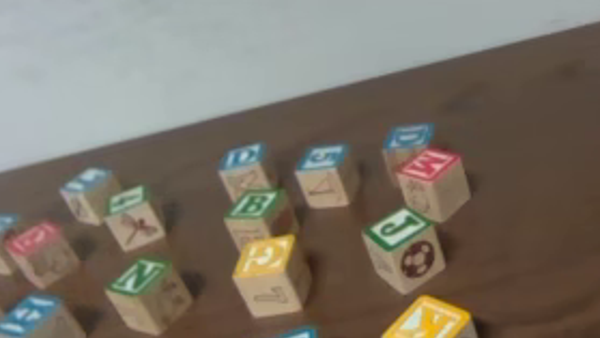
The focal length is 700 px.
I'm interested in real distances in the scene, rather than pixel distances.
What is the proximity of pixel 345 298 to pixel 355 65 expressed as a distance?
29.1 cm

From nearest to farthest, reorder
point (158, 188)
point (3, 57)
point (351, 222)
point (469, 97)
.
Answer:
point (351, 222), point (469, 97), point (158, 188), point (3, 57)

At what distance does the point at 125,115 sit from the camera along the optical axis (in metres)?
0.679

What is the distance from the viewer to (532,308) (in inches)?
12.79

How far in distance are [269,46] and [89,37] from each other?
15.3cm

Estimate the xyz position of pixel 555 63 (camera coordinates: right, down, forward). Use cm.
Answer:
(20.5, -8.5, 53.2)

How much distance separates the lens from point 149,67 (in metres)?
0.651

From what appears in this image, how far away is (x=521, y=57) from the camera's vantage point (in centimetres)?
56.5

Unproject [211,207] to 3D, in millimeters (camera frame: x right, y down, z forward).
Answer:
(-59, 27, 521)

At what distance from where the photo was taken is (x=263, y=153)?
1.643 feet

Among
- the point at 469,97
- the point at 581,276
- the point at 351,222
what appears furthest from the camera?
the point at 469,97

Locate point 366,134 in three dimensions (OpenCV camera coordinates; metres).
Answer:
(0.053, -0.027, 0.539)

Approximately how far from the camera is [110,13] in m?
0.630

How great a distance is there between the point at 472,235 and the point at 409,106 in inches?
7.42

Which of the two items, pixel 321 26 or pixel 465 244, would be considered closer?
pixel 465 244

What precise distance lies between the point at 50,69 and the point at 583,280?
20.00 inches

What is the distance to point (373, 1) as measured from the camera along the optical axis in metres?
0.592

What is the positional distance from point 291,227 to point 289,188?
6.3 cm

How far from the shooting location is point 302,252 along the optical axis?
1.313 feet

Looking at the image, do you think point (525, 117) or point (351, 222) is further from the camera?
point (525, 117)

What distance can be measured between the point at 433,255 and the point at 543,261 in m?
0.058

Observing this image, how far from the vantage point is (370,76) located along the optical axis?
62.7 cm

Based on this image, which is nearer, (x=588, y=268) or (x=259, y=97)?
(x=588, y=268)
